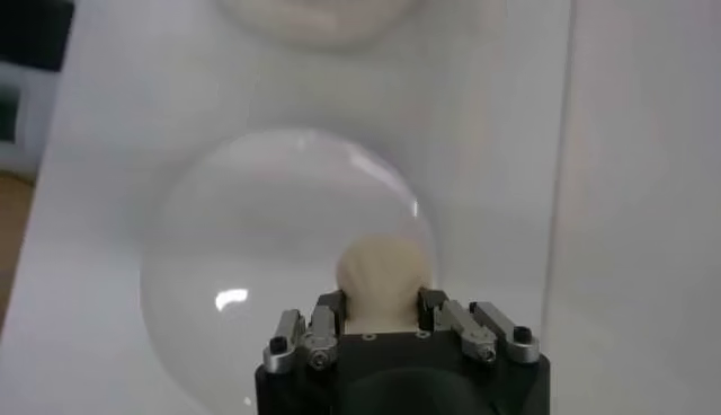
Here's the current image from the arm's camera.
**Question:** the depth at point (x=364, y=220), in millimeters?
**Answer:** The camera is separated from point (x=364, y=220) by 434 mm.

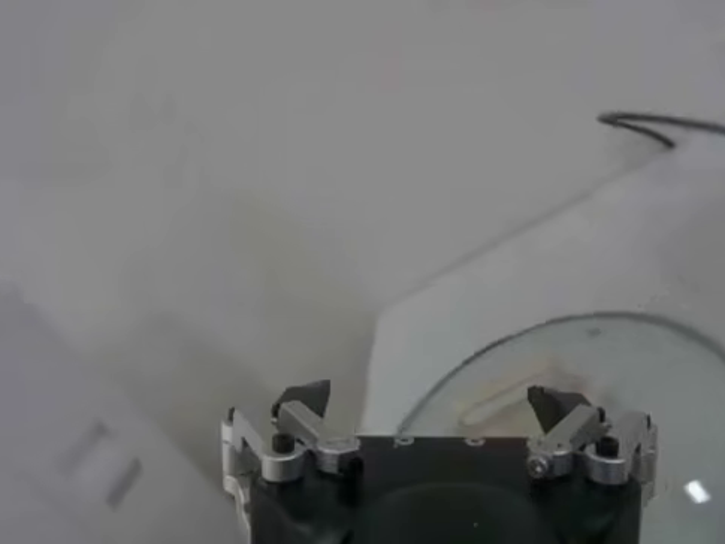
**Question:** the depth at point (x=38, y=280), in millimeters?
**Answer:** The camera is separated from point (x=38, y=280) by 723 mm.

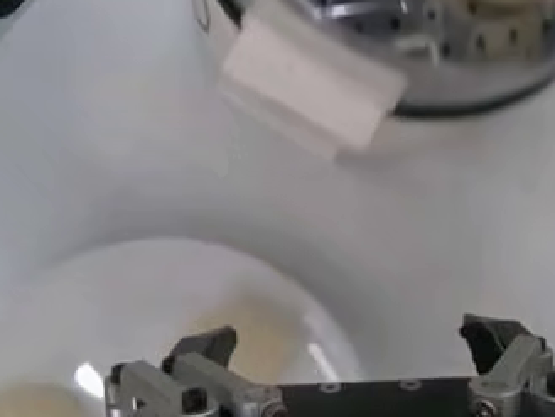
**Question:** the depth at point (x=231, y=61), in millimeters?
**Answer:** The camera is separated from point (x=231, y=61) by 270 mm.

